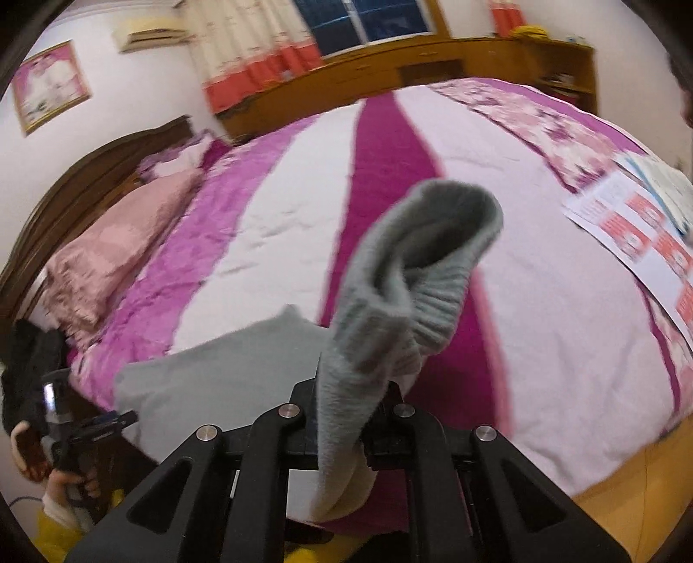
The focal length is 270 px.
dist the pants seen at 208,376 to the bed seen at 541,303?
38.3 centimeters

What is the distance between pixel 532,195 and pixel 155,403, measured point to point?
61.3 centimeters

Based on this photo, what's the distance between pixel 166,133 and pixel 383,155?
180.0 centimeters

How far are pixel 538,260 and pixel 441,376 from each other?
16.7 centimeters

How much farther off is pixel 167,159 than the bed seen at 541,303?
105.4 centimeters

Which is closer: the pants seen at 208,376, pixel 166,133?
the pants seen at 208,376

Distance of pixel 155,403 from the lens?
28.9 centimeters

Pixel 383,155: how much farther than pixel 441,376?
32.6 centimeters

